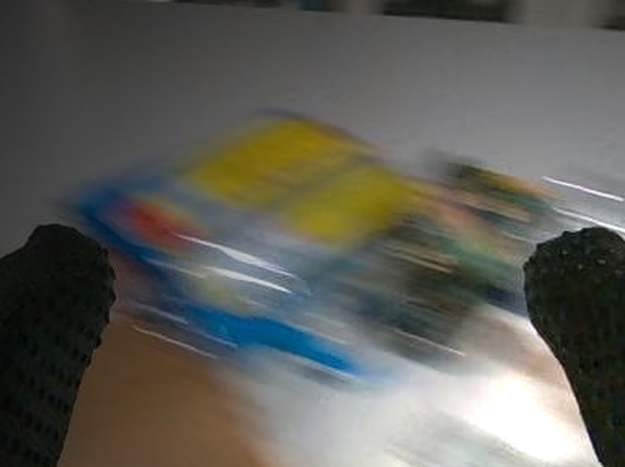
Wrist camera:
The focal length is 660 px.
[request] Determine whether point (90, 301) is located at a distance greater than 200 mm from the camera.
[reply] no
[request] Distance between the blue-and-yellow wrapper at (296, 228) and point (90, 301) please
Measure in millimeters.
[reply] 169
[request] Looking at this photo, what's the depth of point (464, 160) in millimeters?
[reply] 375
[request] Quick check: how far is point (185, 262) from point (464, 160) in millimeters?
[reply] 193
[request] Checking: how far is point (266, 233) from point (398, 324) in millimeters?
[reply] 61
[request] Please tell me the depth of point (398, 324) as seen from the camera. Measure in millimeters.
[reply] 240
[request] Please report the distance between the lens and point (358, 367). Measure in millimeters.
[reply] 229
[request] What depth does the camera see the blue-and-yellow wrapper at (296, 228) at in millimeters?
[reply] 260
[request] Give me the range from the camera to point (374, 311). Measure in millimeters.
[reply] 246
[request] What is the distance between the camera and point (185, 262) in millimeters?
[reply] 245
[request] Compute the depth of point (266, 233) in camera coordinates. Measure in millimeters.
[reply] 257
